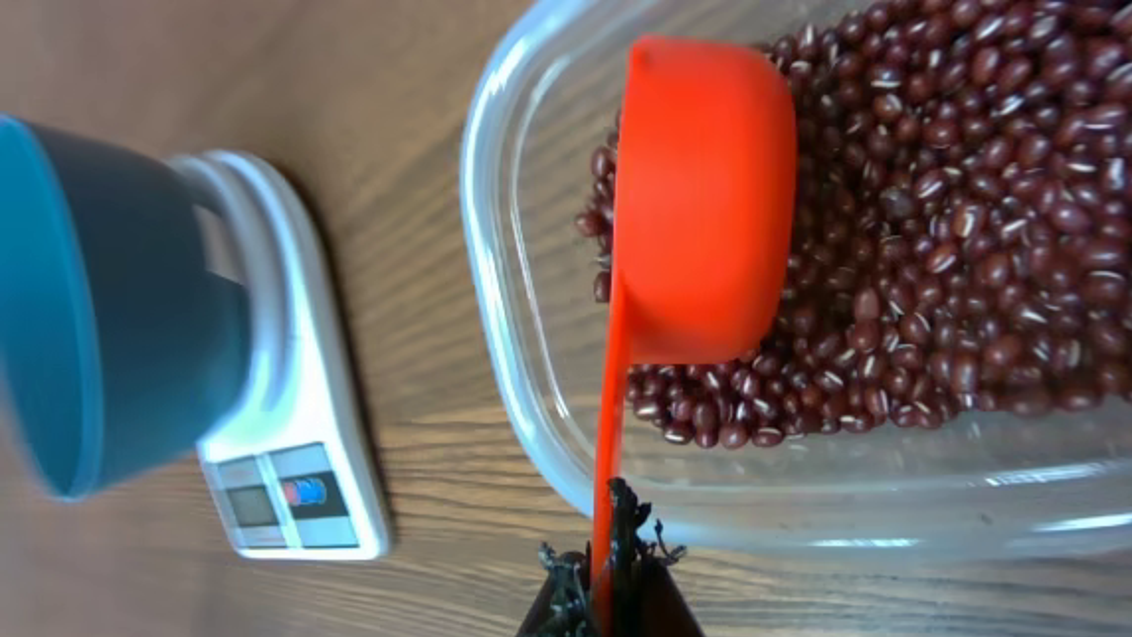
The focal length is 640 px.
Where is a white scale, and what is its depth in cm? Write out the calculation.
Location: (283, 454)
Endpoints: (213, 151), (310, 559)
Apparent size = sqrt((310 - 213)^2 + (559 - 151)^2) = 419 px
Actual size: about 21.4 cm
Depth = focal length * actual size / apparent size = 640 * 21.4 / 419 = 32.7 cm
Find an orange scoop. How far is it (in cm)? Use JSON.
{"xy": [705, 184], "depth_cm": 10.3}
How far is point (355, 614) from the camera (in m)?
0.347
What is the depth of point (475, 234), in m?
0.149
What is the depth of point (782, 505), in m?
0.118
